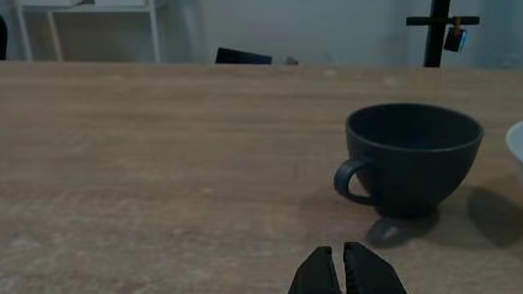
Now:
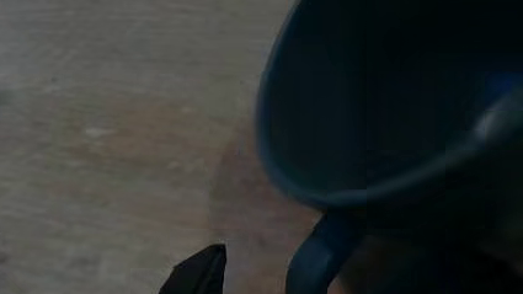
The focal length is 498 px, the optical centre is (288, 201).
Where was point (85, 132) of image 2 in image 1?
[217, 191]
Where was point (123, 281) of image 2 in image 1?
[264, 225]
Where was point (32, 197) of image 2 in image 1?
[211, 209]
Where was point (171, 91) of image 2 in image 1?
[246, 177]
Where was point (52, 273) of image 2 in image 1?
[236, 226]
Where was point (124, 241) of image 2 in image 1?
[257, 217]
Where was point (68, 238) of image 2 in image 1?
[235, 218]
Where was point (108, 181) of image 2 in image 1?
[239, 203]
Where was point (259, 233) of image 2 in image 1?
[304, 211]
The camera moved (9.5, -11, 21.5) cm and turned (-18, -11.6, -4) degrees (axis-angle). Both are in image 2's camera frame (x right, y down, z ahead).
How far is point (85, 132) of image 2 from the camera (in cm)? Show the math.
Same point in image 1: (217, 191)
Lens distortion: small
Without the rotation = (217, 191) rotated by (18, 11.6, 4) degrees = (325, 27)
Parallax in x = 325 - 85 = 240 px
Pixels from centre = 325 - 288 = 37 px
Depth = (focal length × move right - pixels from centre × move ahead) / parallax = (498 × 9.5 - 37 × 21.5) / 240 = (4731 - 795.5) / 240 = 3935.5 / 240 = 16.4 cm
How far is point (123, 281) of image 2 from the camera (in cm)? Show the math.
Same point in image 1: (264, 225)
Lens distortion: small
Without the rotation = (264, 225) rotated by (18, 11.6, 4) degrees = (371, 66)
Parallax in x = 371 - 123 = 248 px
Pixels from centre = 371 - 288 = 83 px
Depth = (focal length × move right - pixels from centre × move ahead) / parallax = (498 × 9.5 - 83 × 21.5) / 248 = (4731 - 1784.5) / 248 = 2946.5 / 248 = 11.9 cm
